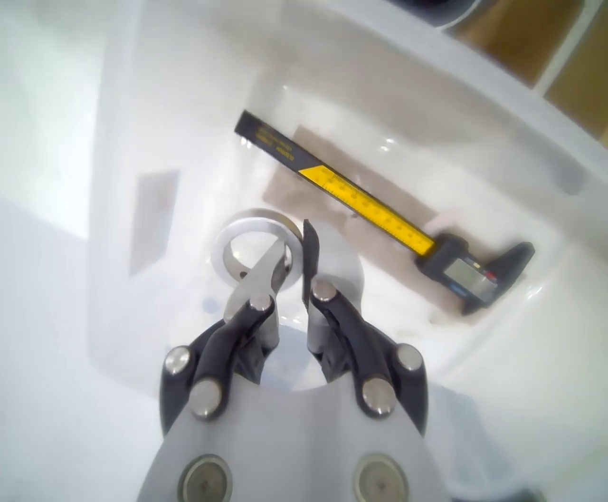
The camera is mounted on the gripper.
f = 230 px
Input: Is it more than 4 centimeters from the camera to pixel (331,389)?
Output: yep
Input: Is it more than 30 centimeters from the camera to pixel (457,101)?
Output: nope
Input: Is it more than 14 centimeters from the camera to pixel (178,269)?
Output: yep
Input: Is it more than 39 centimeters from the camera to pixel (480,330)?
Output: nope
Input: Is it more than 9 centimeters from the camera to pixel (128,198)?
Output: yep
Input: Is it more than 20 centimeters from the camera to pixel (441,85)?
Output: nope
